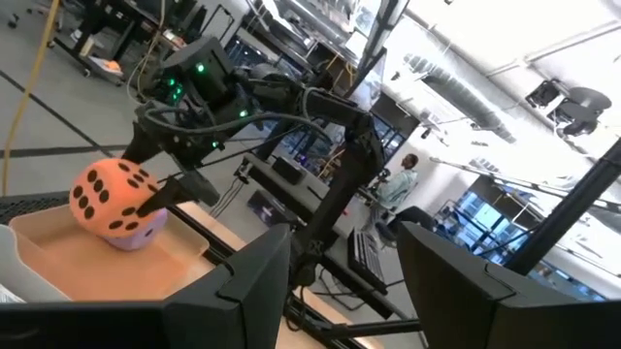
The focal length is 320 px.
Estimate the camera's range to the point at (38, 91).
Answer: about 8.3 feet
Say which is more distant from the camera: the point at (434, 21) or the point at (45, 170).
Answer: the point at (434, 21)
Tell me if the point at (271, 300) is nearer to the camera than 0.5 feet. True or false?
Answer: true
Now find how far the point at (96, 108) is from the point at (38, 91).
Answer: about 1.6 feet
Please tell me whether the point at (287, 256) or the point at (96, 108) is farther from the camera.
Answer: the point at (96, 108)
Camera-to-point at (18, 127) range?
Answer: about 6.7 feet
What's the 3D distance the point at (434, 21) to the point at (271, 300)?
Answer: about 14.3 feet
How much distance lies between the point at (18, 127) and the point at (287, 256), point to point?
Answer: about 9.0 feet
